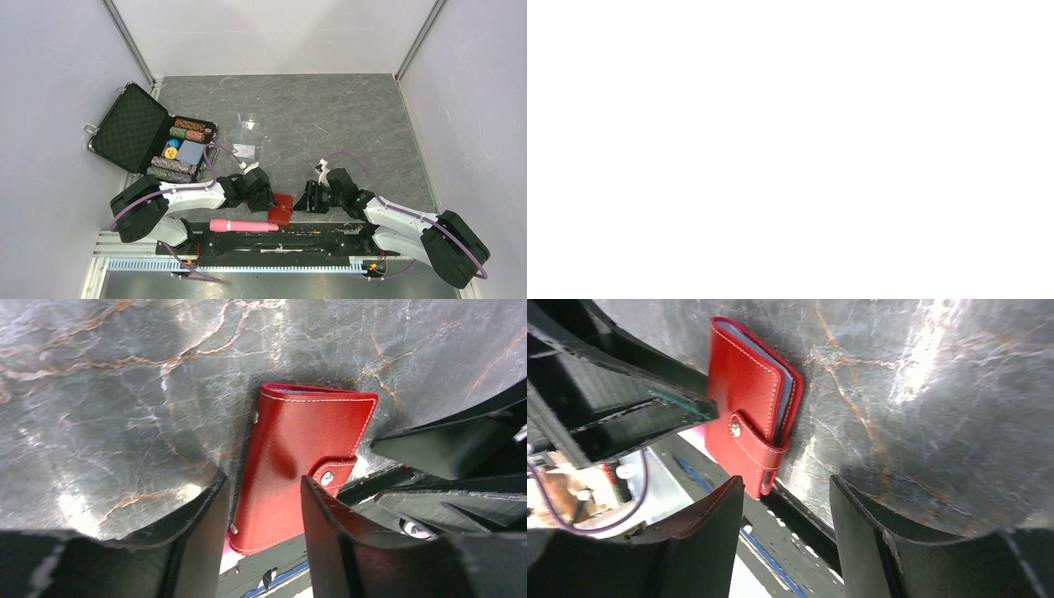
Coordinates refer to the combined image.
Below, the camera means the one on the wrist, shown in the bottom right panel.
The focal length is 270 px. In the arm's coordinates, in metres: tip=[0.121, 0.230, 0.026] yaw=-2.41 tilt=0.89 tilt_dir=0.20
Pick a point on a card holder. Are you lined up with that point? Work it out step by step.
Card holder: at (747, 398)
Spot straight below the gripper: (813, 466)
Offset right in the picture ≈ -0.039 m
Offset up in the picture ≈ 0.038 m
Picture right, in the arm's axes = (cos(yaw), sin(yaw)) = (cos(-2.41), sin(-2.41)) = (-0.744, -0.668)
Picture up, in the arm's axes = (-sin(yaw), cos(yaw)) = (0.668, -0.744)
Move = offset right · picture right + offset up · picture up = -0.039 · (-0.744, -0.668) + 0.038 · (0.668, -0.744) = (0.054, -0.002) m
Goal = tip + move = (0.121, 0.230) + (0.054, -0.002) = (0.175, 0.228) m
Length of the move = √(0.054² + (-0.002)²) = 0.054 m
Lined up (within 0.02 m)? 0.054 ≥ 0.02, so no
